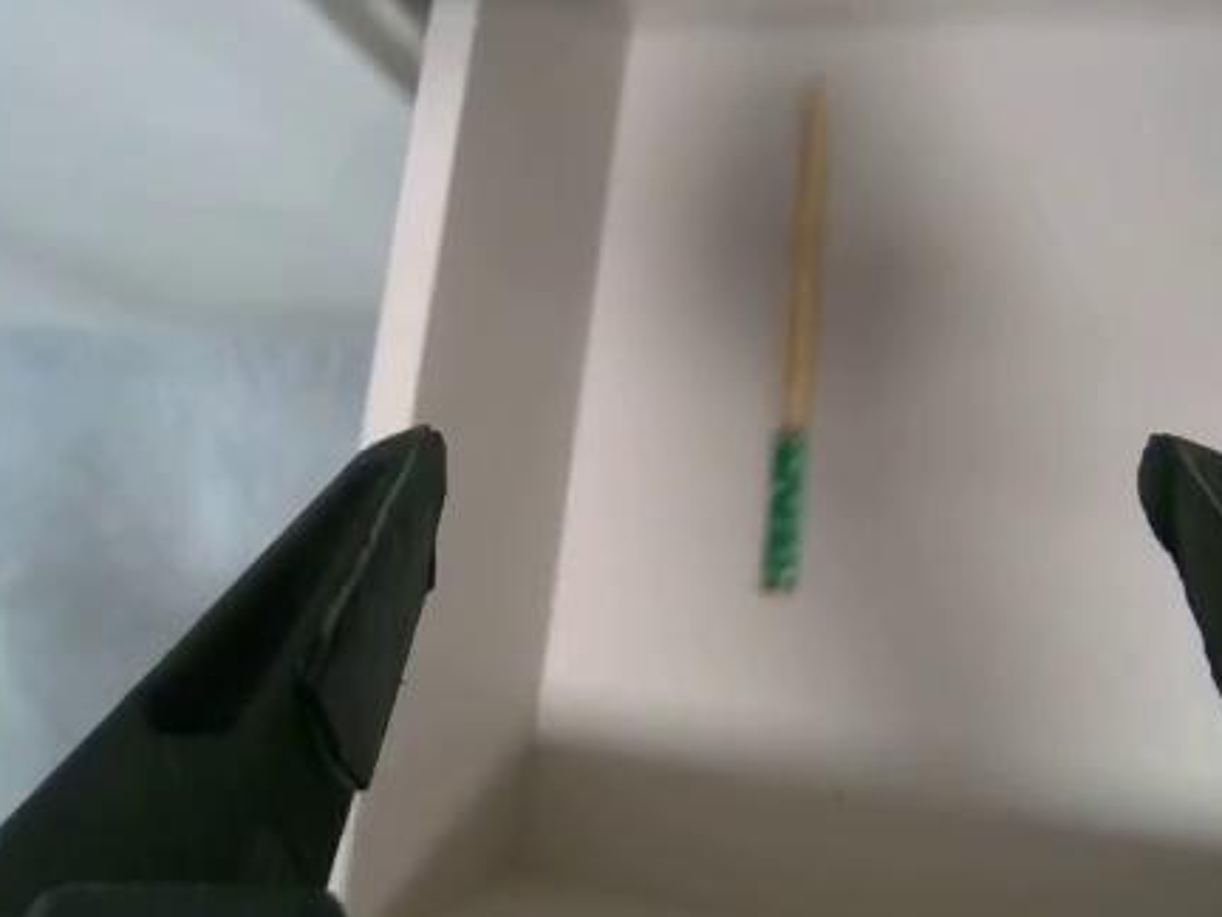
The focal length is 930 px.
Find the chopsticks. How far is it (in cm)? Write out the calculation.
Position in the image: (796, 343)
Endpoints: (777, 593), (821, 94)
Size in pixels = √((821 - 777)² + (593 - 94)²) = 501 px
True size ≈ 22.1 cm
Distance = focal length × true size / size in pixels = 930 × 22.1 / 501 = 41.0 cm
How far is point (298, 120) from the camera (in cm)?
35.4
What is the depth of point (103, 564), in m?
0.945
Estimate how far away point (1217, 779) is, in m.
0.363
